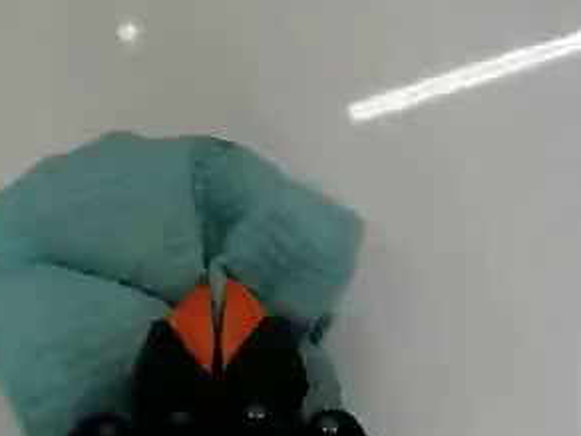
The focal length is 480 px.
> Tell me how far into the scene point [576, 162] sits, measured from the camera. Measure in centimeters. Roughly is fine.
24 cm
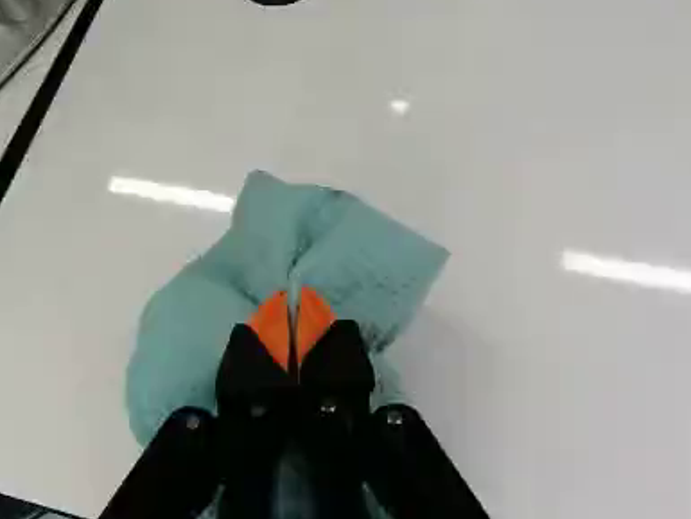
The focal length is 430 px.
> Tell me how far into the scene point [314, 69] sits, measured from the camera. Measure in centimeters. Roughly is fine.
36 cm
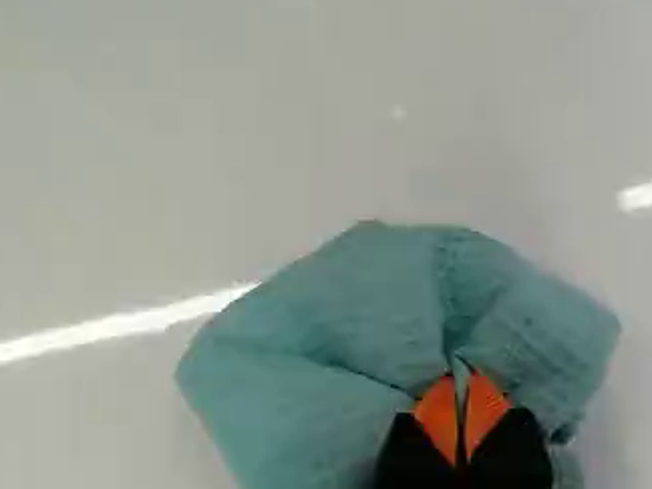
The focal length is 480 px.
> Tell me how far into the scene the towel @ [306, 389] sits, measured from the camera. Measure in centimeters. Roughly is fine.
18 cm
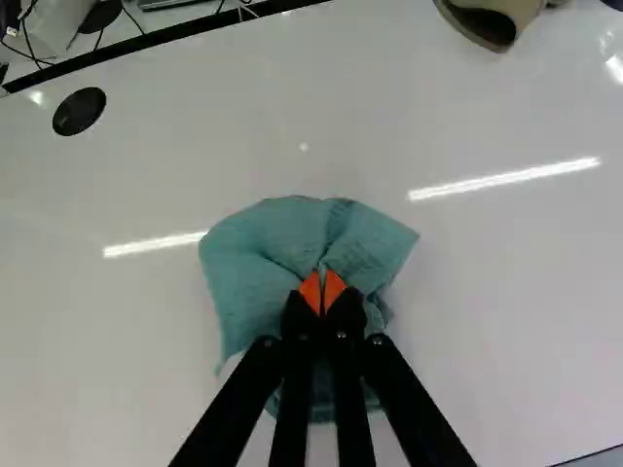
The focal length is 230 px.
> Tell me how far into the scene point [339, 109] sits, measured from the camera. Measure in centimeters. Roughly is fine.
28 cm
